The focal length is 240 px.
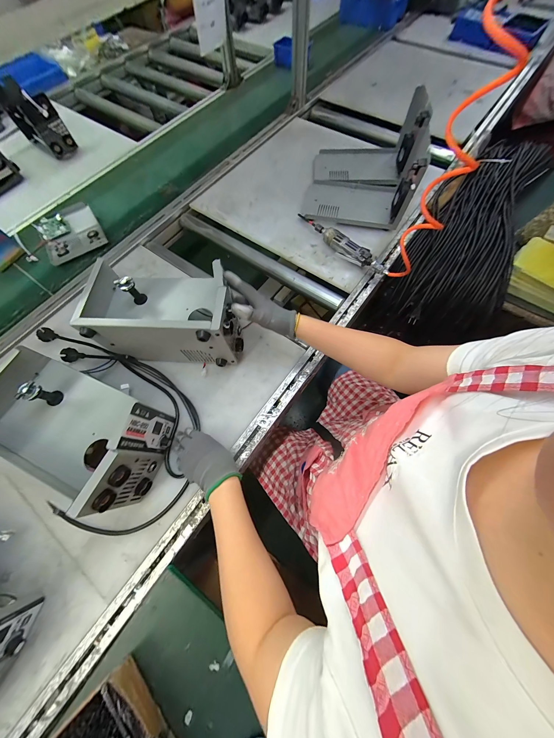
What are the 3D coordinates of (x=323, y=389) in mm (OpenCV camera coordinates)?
(168, 74, 876)

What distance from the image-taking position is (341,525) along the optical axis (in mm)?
233

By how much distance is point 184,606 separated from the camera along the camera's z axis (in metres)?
0.39

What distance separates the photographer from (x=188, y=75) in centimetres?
113.8

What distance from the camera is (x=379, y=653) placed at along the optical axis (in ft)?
0.47

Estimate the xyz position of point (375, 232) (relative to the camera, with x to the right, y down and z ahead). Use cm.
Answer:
(27.9, -39.0, 69.2)

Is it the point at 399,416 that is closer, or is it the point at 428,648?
the point at 428,648

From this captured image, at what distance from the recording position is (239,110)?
2.961 feet

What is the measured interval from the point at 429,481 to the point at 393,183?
0.89 m

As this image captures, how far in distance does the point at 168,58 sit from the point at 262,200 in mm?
1130

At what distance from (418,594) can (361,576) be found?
43 millimetres

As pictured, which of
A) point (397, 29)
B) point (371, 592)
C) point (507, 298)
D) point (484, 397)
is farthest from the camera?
point (397, 29)

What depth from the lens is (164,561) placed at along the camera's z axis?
1.407 ft

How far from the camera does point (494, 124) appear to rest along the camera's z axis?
1.05 m

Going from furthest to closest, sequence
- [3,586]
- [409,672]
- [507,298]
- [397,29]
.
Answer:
[397,29]
[507,298]
[3,586]
[409,672]

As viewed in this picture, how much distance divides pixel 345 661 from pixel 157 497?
0.42 m

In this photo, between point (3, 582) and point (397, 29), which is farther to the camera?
point (397, 29)

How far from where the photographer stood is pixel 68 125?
834 millimetres

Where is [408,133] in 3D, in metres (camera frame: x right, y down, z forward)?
(0.366, -0.655, 0.675)

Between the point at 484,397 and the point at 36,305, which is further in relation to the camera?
the point at 36,305

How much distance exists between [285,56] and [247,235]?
884mm

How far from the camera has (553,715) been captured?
0.320 feet

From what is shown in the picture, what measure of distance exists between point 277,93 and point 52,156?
824 millimetres
